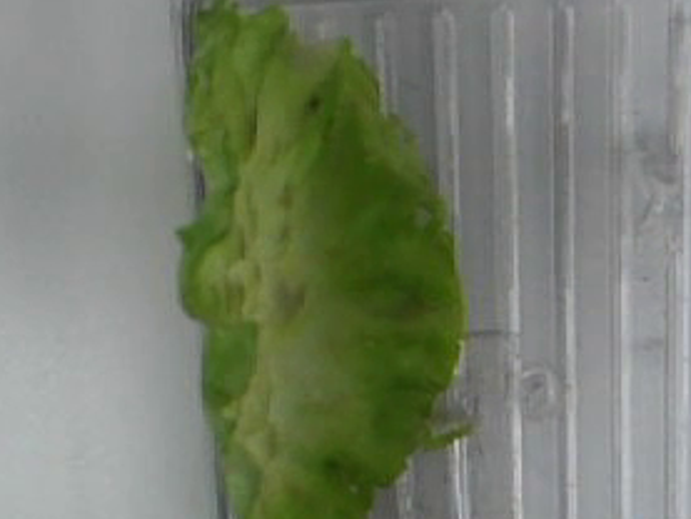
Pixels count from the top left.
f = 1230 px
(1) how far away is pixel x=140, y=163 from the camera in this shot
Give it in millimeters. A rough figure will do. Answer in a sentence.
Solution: The distance between the lens and pixel x=140, y=163 is 230 mm.
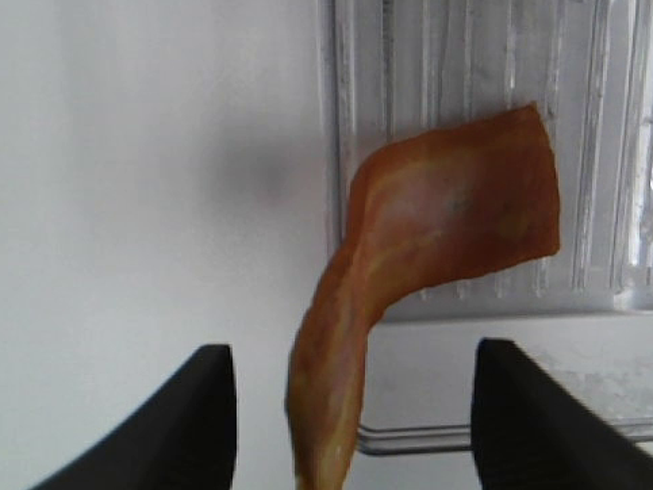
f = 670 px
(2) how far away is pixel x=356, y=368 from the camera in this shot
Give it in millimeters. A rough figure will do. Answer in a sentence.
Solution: The distance between the lens and pixel x=356, y=368 is 136 mm.
